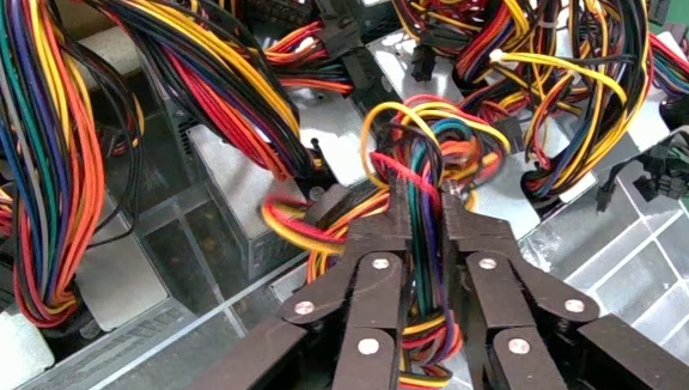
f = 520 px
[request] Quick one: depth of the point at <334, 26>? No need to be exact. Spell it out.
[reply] twenty-four centimetres
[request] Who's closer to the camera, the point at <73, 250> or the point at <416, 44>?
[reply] the point at <73, 250>
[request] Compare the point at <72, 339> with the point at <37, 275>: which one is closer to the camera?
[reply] the point at <37, 275>
